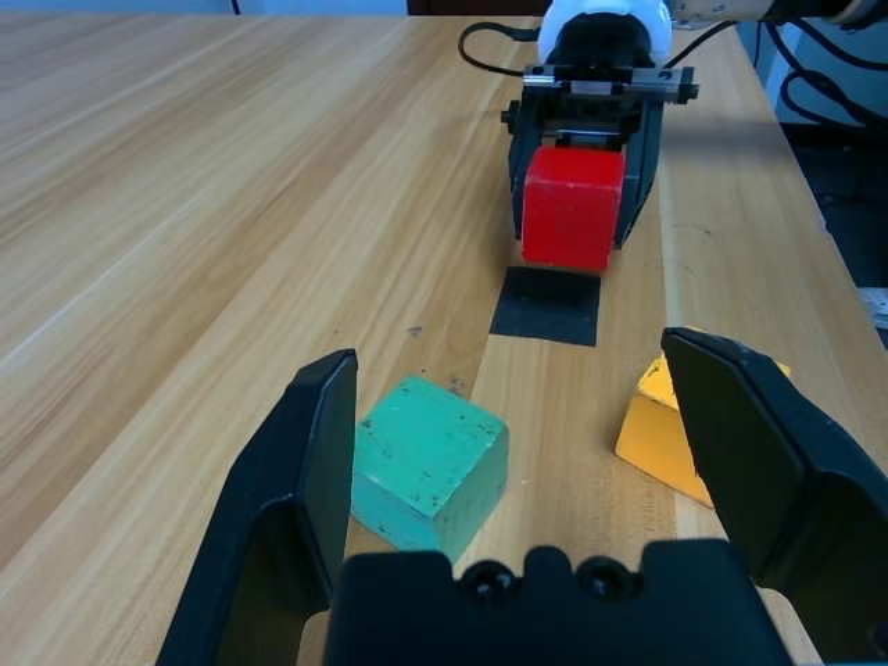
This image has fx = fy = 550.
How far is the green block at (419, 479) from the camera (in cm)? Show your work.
Physical size ≈ 5.2 cm
Edges: (387, 540), (462, 399)
Size in the image = √((462 − 387)² + (540 − 399)²) = 160 px
Distance from the camera = focal length × physical size / size in the image = 550 × 5.2 / 160 = 17.9 cm
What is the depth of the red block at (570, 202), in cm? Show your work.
Physical size ≈ 5.3 cm
Edges: (562, 267), (578, 149)
Size in the image = √((578 − 562)² + (267 − 149)²) = 119 px
Distance from the camera = focal length × physical size / size in the image = 550 × 5.3 / 119 = 24.5 cm
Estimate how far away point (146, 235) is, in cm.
33.7
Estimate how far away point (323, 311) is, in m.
0.28
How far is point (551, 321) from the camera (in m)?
0.26
